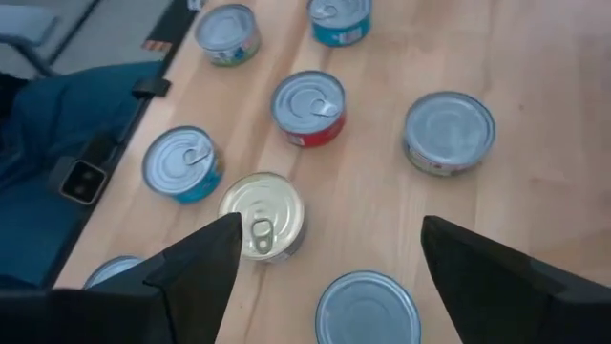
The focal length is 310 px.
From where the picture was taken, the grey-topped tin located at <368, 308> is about 25.3 cm away.
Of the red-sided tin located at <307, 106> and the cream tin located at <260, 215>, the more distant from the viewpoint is the red-sided tin.
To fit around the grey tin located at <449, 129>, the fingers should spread 8.4 cm.
